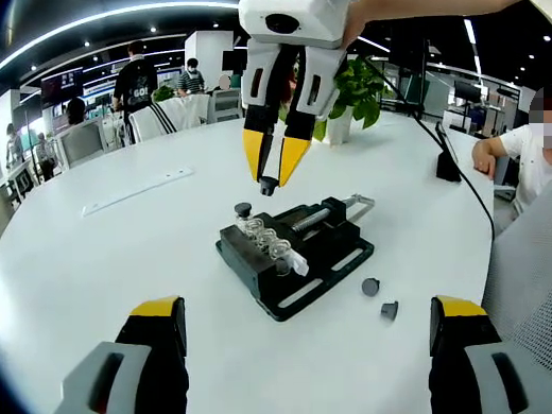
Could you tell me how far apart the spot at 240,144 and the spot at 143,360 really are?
70.4 centimeters

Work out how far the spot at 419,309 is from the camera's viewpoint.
17.4 centimeters

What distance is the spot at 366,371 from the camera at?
13.3 centimeters

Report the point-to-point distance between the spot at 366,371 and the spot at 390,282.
10.7 centimeters

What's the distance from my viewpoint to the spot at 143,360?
5.6 centimeters

